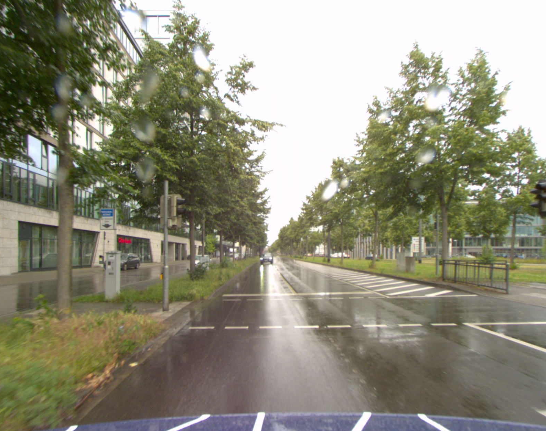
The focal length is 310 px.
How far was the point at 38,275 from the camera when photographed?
19723 mm

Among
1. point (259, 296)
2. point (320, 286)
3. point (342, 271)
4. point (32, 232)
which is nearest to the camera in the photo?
point (259, 296)

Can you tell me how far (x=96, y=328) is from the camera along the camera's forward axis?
5.24m

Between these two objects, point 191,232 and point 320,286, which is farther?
point 191,232

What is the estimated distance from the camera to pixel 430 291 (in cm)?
1023

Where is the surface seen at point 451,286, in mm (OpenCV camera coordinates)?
(6436, 2633, 11340)

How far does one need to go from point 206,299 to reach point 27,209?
18.4 m

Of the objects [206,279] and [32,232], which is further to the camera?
[32,232]

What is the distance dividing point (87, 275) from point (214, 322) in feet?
59.2

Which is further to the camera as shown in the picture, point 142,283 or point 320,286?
point 142,283

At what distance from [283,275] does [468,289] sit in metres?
9.67

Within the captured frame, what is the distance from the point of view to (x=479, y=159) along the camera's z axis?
12615mm

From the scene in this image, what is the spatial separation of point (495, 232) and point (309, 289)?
45.7 meters

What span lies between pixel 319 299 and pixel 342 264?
18.6 m

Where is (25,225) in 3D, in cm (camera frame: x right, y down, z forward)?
(-1716, 75, 2113)

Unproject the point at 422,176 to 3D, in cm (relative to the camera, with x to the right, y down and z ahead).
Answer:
(624, -155, 1373)

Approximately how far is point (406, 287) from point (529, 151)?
1930cm

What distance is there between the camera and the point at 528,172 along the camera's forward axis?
27.2m

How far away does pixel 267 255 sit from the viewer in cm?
4860

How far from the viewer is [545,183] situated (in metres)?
8.24

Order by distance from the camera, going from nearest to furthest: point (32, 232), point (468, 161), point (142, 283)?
point (468, 161), point (142, 283), point (32, 232)

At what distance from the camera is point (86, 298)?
1039 cm

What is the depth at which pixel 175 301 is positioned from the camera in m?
9.83
